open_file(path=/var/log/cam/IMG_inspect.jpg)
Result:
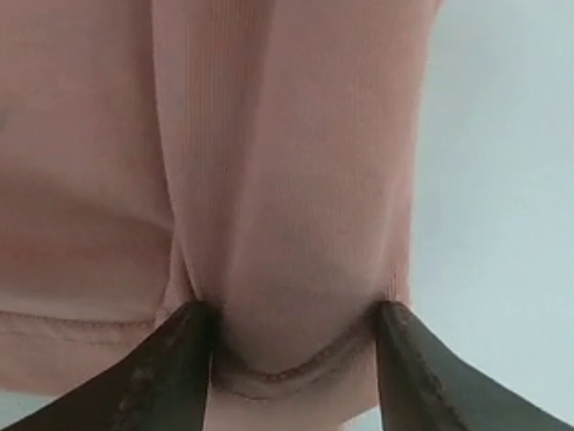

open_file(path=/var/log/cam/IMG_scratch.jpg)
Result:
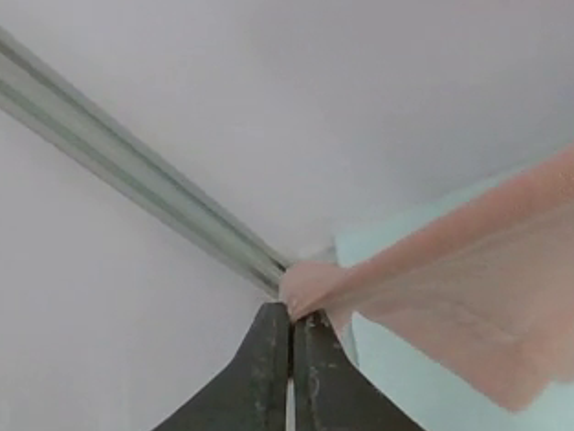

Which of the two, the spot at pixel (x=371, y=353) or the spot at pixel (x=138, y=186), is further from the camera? the spot at pixel (x=371, y=353)
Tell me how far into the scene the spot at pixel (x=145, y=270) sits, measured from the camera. approximately 521 millimetres
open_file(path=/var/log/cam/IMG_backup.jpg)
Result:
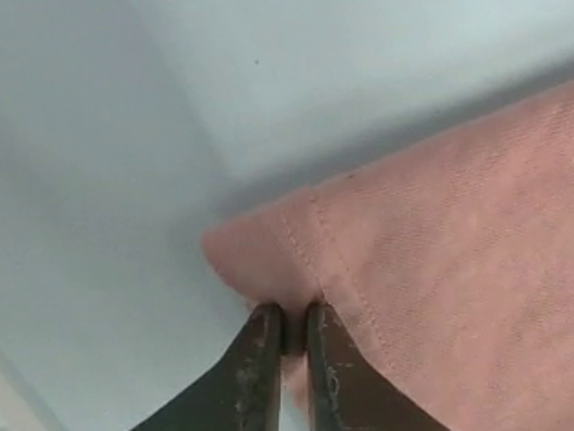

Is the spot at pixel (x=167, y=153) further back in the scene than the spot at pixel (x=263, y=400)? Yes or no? yes
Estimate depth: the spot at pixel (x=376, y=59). approximately 131 millimetres
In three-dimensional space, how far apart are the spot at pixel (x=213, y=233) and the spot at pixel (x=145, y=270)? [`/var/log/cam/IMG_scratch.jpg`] approximately 108 millimetres
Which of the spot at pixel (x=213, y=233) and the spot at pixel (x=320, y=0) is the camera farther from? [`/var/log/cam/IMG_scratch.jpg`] the spot at pixel (x=213, y=233)
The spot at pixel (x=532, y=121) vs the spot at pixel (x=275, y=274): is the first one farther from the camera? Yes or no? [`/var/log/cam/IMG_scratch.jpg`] no
